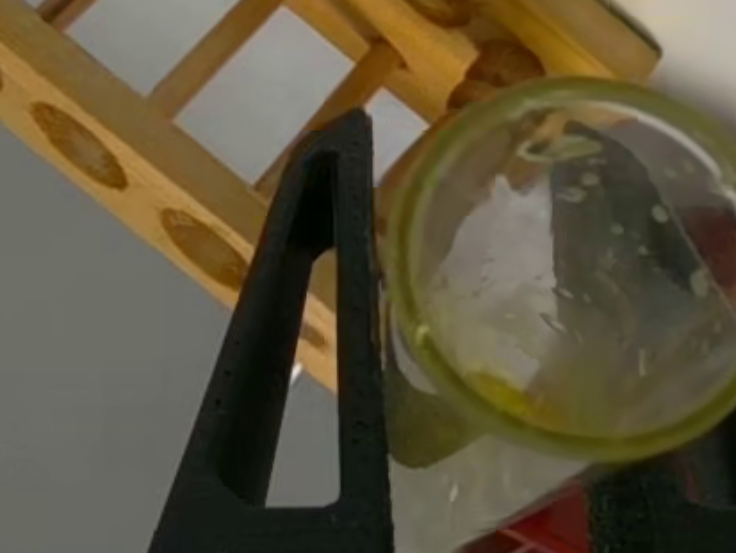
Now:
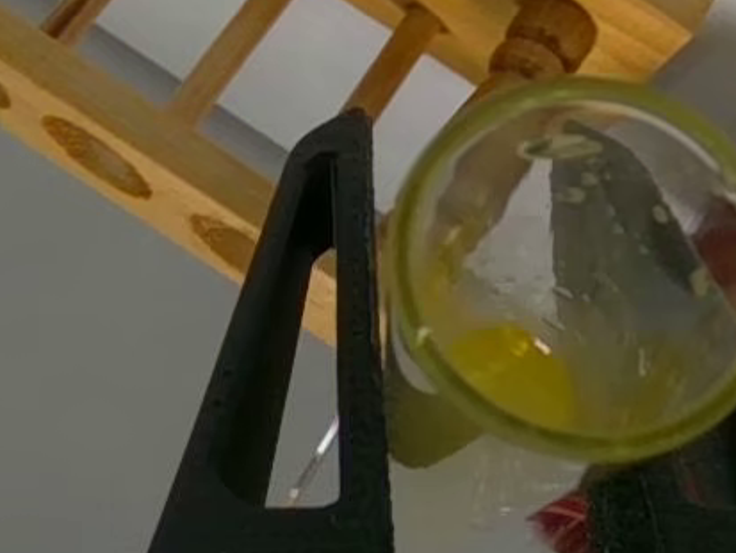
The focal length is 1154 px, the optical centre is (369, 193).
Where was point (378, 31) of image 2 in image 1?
[341, 61]
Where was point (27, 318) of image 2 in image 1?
out of view
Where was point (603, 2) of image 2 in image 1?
[557, 55]
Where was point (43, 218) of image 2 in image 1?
out of view
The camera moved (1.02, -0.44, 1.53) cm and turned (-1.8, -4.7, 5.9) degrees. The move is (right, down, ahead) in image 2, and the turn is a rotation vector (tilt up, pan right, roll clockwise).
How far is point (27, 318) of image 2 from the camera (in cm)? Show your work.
In image 1: out of view, so can't triangulate
Depth by eye ≈ 39.0 cm
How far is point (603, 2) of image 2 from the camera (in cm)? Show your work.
In image 1: (557, 55)
Lens distortion: small
Corrected for the turn = (557, 55) rotated by (1.8, 4.7, -5.9) degrees = (639, -8)
Shift in x = 639 − 603 = 36 px
Pixels from centre = 639 − 369 = 270 px
Depth = (focal length × move right − pixels from centre × move ahead) ÷ shift = (1154 × 1.02 − 270 × 1.53) ÷ 36 = (1177.08 − 413.1) ÷ 36 = 763.98 ÷ 36 = 21.2 cm
